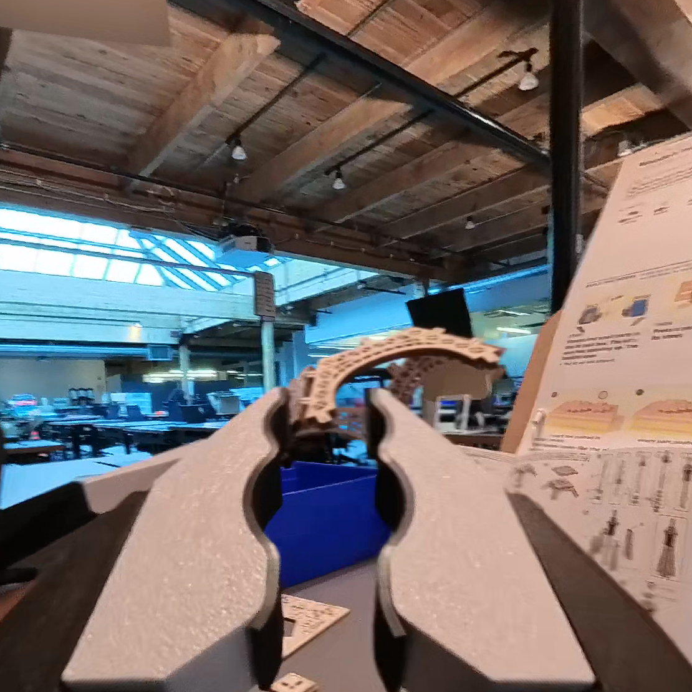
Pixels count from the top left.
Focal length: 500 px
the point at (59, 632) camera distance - 6.0 cm
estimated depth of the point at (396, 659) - 6.6 cm
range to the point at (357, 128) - 469.4 cm
